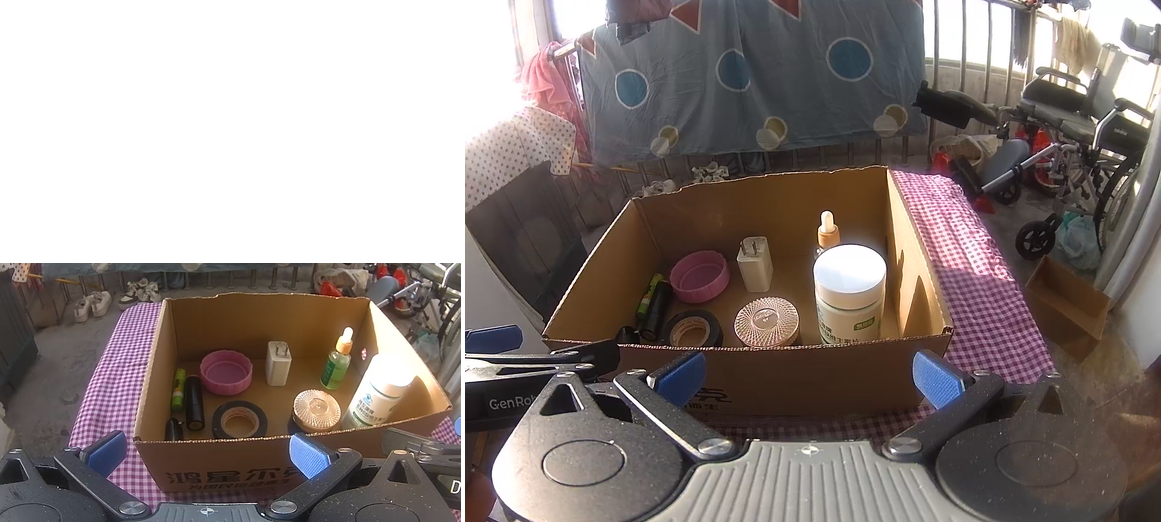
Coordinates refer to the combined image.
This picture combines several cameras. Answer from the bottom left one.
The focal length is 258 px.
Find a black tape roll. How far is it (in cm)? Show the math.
Position in the image: (239, 420)
Endpoints: (211, 420), (266, 417)
Apparent span = √((266 - 211)² + (420 - 417)²) = 55 px
Actual span ≈ 6.1 cm
Distance = focal length × actual span / apparent span = 258 × 6.1 / 55 = 28.6 cm
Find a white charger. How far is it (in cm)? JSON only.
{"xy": [278, 363], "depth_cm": 30.2}
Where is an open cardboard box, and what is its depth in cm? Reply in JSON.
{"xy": [227, 466], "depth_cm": 18.8}
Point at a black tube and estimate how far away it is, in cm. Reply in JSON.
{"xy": [195, 403], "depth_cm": 28.8}
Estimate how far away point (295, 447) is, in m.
0.12
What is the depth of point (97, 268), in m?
1.36
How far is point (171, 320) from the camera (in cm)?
31.4
